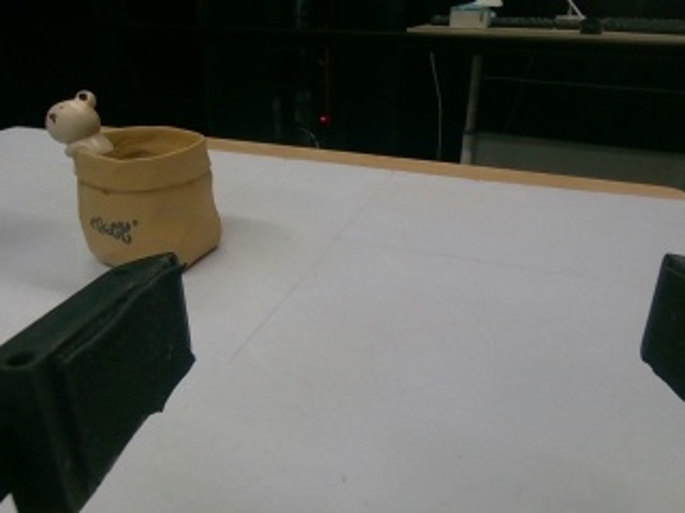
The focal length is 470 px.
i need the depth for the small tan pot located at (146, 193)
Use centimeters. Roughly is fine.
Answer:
Maybe 27 centimeters.
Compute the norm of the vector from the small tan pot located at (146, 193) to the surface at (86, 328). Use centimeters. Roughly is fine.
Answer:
About 22 centimeters, straight-line.
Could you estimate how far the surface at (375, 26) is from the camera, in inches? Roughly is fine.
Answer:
I'd estimate 61 inches.
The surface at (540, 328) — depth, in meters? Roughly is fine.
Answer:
About 0.24 meters from the camera.
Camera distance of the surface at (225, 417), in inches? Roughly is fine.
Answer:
It's about 8 inches away.
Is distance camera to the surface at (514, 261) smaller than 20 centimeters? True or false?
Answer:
False
